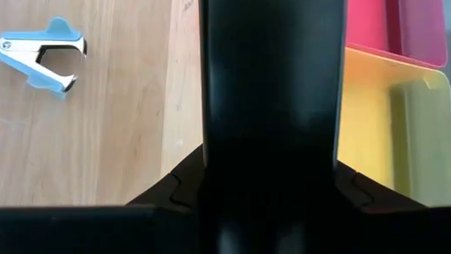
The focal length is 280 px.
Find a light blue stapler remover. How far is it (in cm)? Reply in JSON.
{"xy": [22, 47], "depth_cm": 18.5}
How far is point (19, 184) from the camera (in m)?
0.187
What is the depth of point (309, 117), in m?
0.065
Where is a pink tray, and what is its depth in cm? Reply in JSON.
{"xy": [396, 21], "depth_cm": 37.2}
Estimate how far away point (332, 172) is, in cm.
7.2
